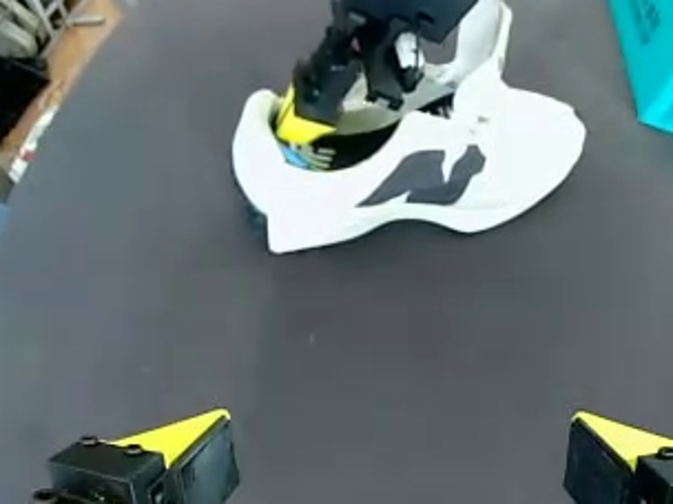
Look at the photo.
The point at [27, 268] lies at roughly 14.5 inches from the camera.
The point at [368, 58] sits 8.3 inches from the camera.
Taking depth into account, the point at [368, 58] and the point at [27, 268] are 14.2 inches apart.
